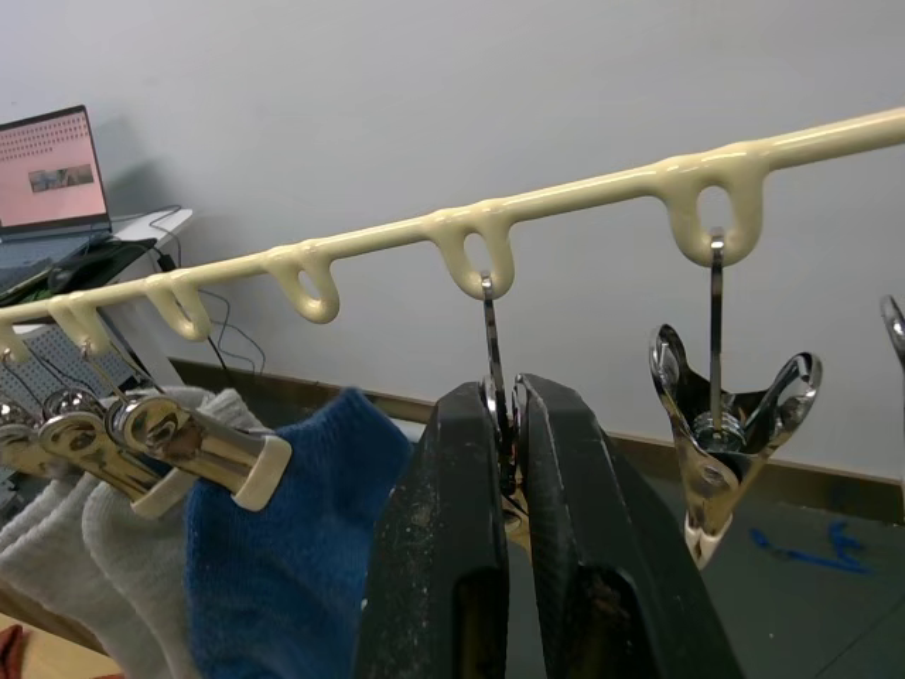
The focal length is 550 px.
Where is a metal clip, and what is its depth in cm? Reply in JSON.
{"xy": [246, 463], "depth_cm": 14.9}
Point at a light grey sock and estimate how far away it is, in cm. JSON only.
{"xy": [139, 552], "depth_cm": 18.1}
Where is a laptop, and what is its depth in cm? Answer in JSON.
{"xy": [51, 187], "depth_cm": 107.8}
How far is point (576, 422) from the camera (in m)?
0.080
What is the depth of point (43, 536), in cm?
17.8
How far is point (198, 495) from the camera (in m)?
0.152
